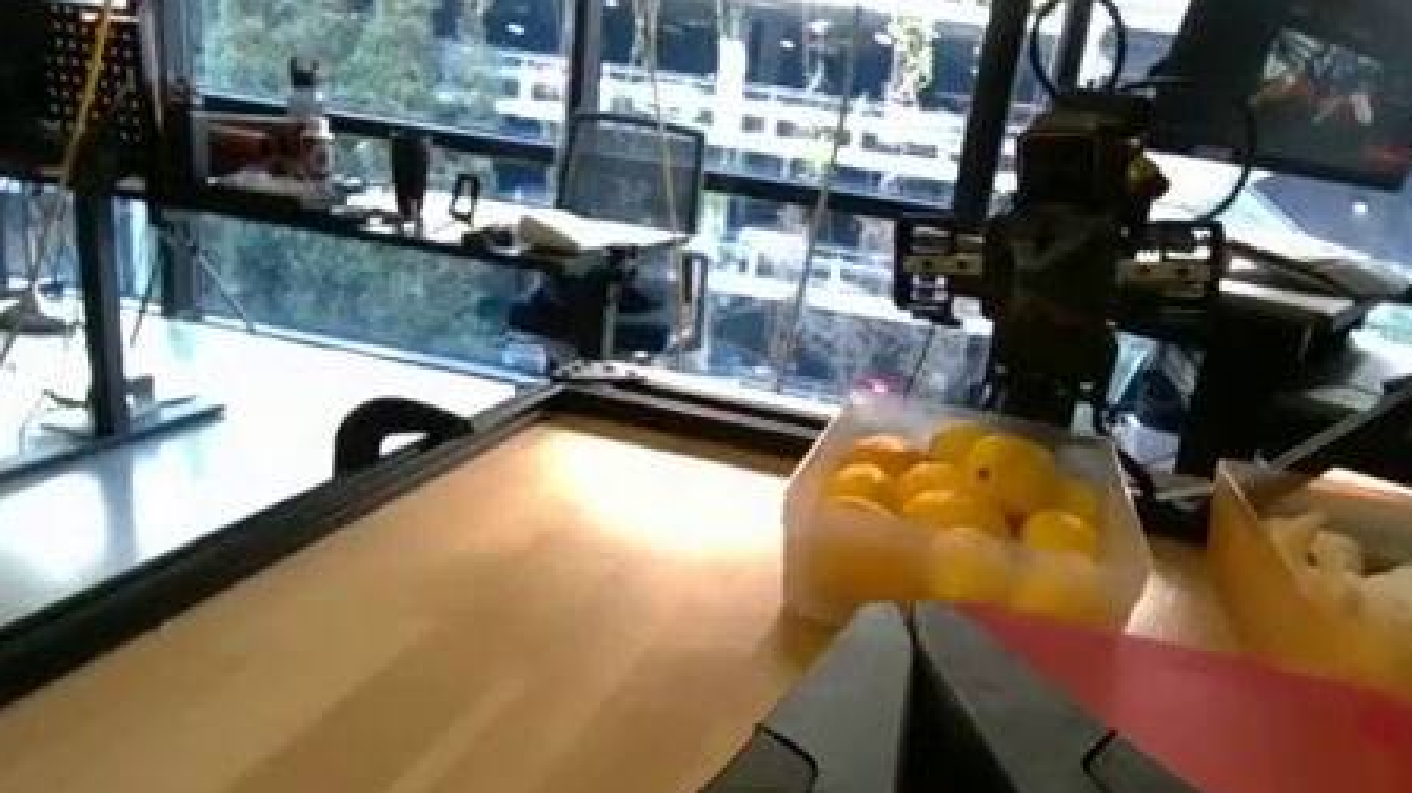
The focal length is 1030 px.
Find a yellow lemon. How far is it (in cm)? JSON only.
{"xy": [968, 557], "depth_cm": 50.8}
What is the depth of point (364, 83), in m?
3.519
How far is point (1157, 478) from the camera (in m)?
0.862
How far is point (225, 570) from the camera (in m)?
0.483
